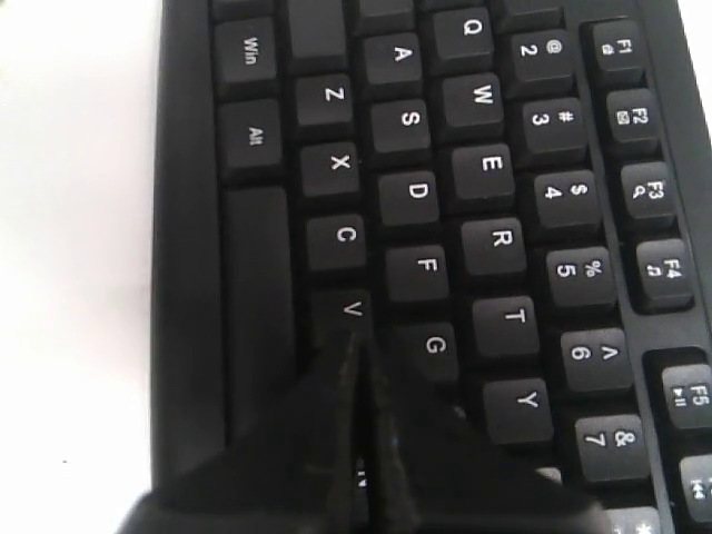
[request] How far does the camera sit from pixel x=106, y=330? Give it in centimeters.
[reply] Approx. 15.3 centimeters
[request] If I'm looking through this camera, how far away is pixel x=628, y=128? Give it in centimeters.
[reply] Approx. 13.6 centimeters
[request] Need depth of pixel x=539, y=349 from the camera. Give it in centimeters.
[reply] Approx. 12.7 centimeters
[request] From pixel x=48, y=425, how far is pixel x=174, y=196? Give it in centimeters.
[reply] Approx. 7.1 centimeters
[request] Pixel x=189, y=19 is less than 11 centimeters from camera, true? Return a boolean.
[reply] False
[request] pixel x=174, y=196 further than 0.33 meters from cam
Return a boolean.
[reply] False
